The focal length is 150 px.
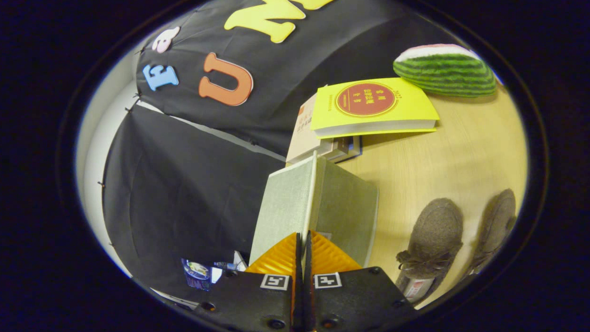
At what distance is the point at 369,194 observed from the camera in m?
0.245

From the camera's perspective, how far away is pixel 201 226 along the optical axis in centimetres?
81.6

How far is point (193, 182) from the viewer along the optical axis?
2.779ft

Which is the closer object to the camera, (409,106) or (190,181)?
(409,106)

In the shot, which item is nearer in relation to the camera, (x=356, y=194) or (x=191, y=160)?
(x=356, y=194)

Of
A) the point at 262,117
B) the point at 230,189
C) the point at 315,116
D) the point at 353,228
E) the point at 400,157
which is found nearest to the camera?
the point at 353,228

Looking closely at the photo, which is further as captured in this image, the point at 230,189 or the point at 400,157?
the point at 230,189

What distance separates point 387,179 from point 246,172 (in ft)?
2.914

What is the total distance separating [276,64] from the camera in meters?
0.445

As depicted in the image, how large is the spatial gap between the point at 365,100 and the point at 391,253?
0.354m

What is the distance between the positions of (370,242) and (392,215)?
0.073 m

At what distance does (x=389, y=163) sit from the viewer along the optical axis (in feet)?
0.921

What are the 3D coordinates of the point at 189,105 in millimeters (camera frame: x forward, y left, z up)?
(744, 709, 463)

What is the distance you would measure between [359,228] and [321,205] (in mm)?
101

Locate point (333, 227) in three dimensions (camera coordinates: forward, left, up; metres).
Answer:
(0.175, -0.048, -0.090)

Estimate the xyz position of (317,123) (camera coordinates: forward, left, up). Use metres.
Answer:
(0.313, -0.047, 0.106)

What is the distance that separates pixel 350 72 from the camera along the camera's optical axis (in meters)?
0.415

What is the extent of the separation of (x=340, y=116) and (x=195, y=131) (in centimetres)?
101.9

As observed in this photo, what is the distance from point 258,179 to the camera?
1.014 metres

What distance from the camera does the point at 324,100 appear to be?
0.339 meters

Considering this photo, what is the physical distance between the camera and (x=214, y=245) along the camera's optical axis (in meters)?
0.822

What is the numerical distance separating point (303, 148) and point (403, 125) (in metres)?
0.256

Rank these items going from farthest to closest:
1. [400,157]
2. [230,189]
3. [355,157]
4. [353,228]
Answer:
[230,189] > [355,157] > [400,157] > [353,228]
